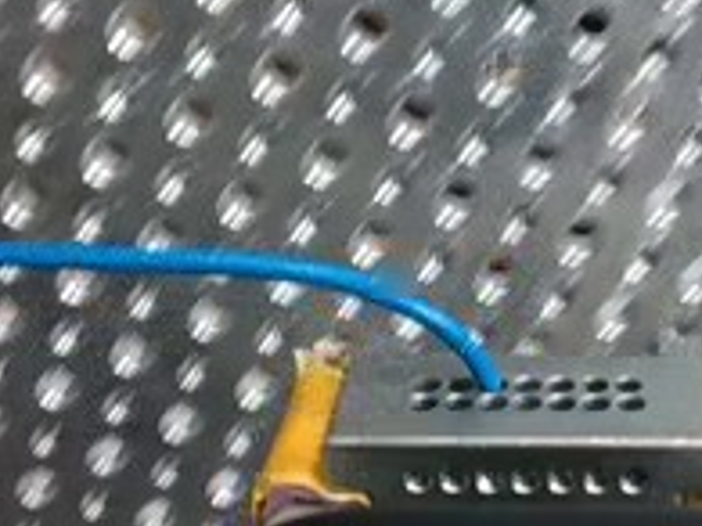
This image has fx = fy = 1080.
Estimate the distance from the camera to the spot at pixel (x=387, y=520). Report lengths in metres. Its depth is about 0.085 m.
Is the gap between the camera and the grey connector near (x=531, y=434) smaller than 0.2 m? yes
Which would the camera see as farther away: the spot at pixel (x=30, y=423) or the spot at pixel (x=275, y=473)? The spot at pixel (x=30, y=423) is farther.
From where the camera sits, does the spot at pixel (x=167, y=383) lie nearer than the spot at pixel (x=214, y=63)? no
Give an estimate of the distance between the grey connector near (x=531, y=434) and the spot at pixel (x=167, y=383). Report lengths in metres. Just about 0.157 m.
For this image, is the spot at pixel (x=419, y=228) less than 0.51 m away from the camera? yes
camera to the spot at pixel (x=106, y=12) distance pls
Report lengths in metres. About 0.217 m.
